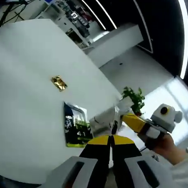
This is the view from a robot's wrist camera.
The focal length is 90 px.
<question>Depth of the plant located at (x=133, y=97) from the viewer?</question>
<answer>1.004 meters</answer>
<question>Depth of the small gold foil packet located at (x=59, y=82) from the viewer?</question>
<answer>0.328 meters</answer>
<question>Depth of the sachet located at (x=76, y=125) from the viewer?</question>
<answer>0.273 meters</answer>
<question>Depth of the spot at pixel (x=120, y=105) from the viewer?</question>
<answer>0.295 meters</answer>
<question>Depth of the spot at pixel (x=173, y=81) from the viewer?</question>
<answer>1.933 meters</answer>
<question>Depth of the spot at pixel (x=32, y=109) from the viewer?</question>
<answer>0.176 meters</answer>
